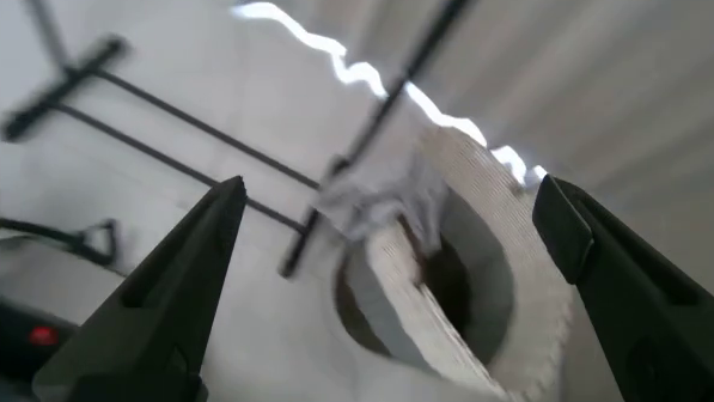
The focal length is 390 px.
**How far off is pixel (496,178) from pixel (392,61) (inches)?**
27.8in

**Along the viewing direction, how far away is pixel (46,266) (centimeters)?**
60.9cm

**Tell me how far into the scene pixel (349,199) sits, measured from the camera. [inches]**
27.6in

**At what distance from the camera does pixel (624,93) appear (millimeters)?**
1155mm

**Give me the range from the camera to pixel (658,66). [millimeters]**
1068mm

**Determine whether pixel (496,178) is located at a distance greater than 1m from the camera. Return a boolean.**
false

